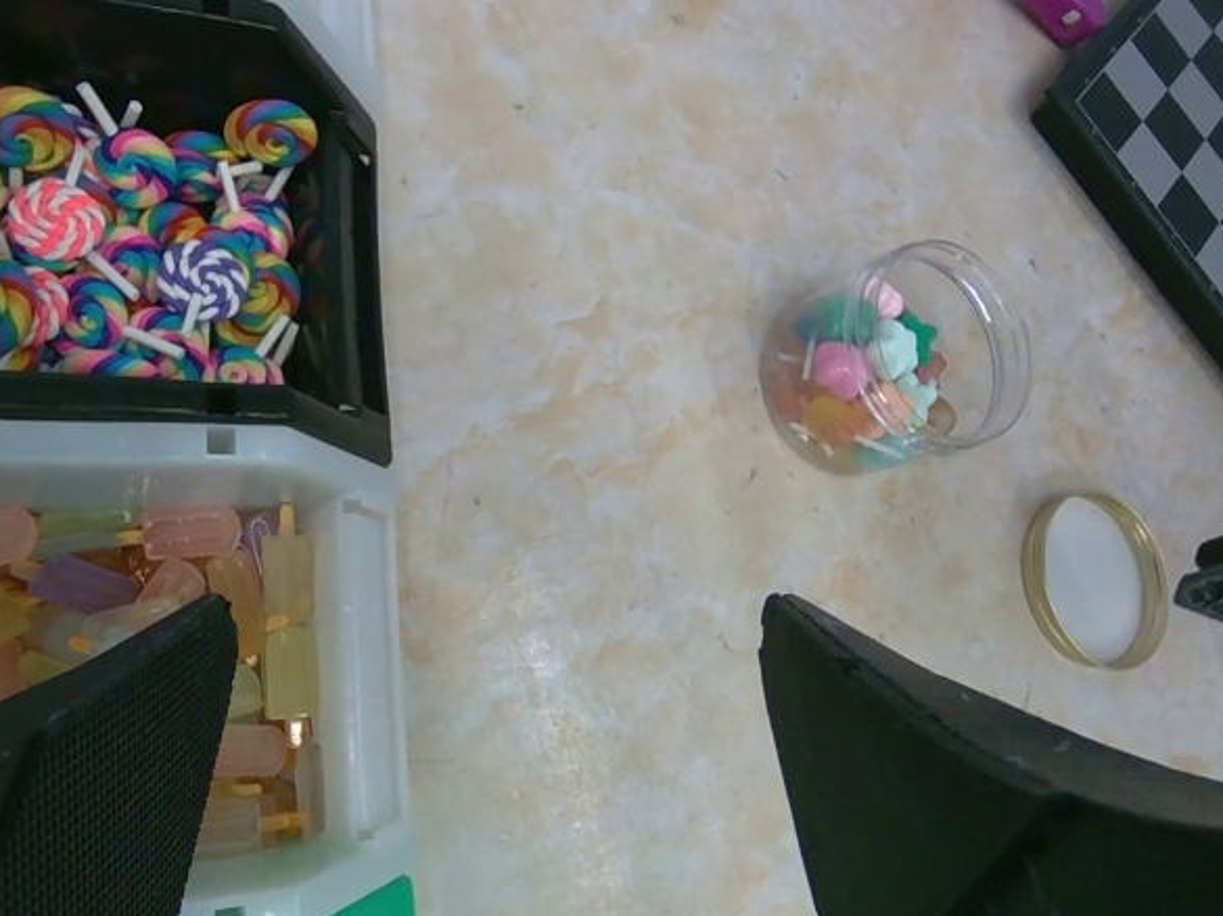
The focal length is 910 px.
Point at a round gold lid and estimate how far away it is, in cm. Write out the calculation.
Pixel: (1094, 569)
Opposite edges: (1095, 492), (1095, 666)
Span in pixels = 666 − 492 = 174 px
True span ≈ 8.5 cm
Depth = focal length × true span / span in pixels = 910 × 8.5 / 174 = 44.5 cm
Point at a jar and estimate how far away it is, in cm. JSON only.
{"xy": [897, 354], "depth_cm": 35.2}
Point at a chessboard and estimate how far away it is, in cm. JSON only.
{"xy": [1201, 120], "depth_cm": 50.3}
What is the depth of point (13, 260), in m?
0.246
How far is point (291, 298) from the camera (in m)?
0.288
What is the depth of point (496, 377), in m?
0.339
